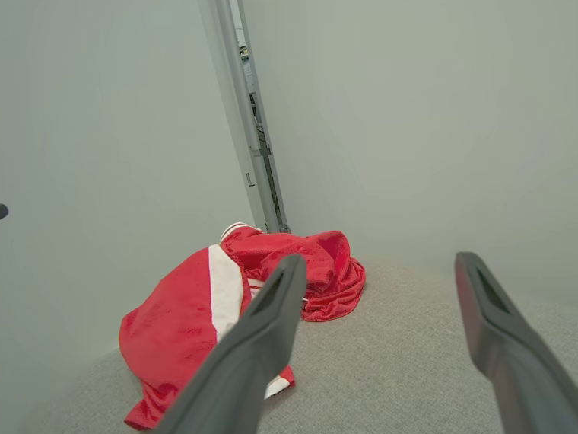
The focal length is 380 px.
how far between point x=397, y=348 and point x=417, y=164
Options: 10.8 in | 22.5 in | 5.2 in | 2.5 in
22.5 in
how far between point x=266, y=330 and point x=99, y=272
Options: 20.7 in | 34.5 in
34.5 in
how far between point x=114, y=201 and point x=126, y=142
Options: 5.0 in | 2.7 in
5.0 in
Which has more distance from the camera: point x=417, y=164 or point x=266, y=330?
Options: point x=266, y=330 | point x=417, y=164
point x=417, y=164
